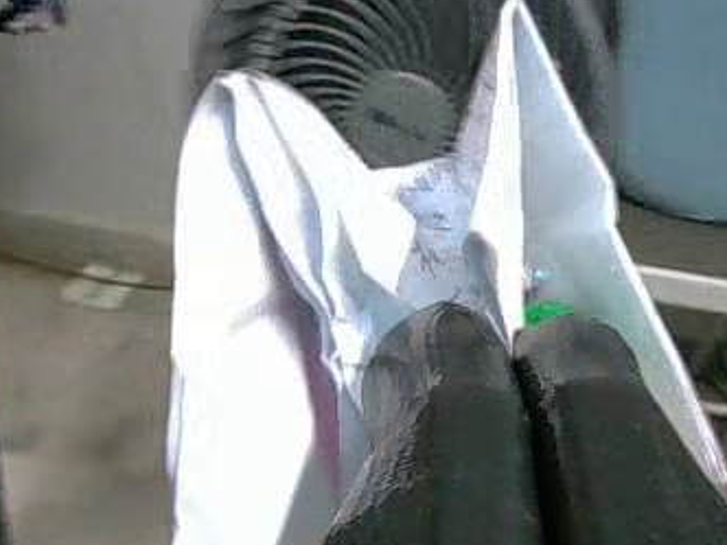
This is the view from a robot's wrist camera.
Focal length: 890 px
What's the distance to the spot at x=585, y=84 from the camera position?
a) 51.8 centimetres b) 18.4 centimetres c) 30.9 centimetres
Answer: a
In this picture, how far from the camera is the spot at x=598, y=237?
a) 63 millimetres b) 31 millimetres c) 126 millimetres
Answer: c
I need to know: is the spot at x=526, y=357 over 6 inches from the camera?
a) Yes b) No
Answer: b
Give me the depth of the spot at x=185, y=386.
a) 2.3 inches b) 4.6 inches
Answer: b
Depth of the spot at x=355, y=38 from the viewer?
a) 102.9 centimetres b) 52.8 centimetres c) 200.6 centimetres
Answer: b
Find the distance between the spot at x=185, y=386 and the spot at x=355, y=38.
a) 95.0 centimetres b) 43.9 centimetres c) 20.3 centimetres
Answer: b
